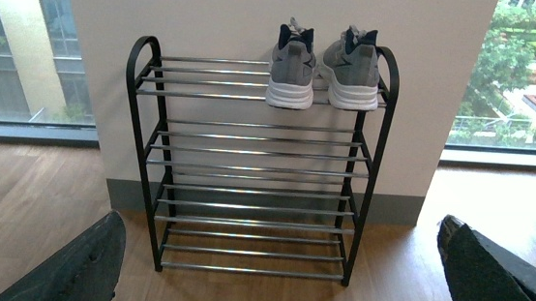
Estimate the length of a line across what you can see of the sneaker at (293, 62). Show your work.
True size ≈ 7.7 cm
Edges: (270, 60), (314, 65)
Size in the image = sqrt((314 - 270)^2 + (65 - 60)^2) = 44 px
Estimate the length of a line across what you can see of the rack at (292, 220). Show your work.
True size ≈ 51.3 cm
Edges: (137, 156), (379, 167)
Size in the image = sqrt((379 - 137)^2 + (167 - 156)^2) = 242 px
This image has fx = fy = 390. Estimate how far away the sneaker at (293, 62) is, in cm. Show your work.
Depth = focal length * true size / size in the image = 390 * 7.7 / 44 = 68.2 cm
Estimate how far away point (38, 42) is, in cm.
133.7
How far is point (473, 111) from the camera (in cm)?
130.9
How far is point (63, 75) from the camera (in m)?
1.404
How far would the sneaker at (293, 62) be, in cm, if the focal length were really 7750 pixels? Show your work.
Depth = focal length * true size / size in the image = 7750 * 7.7 / 44 = 1356.2 cm
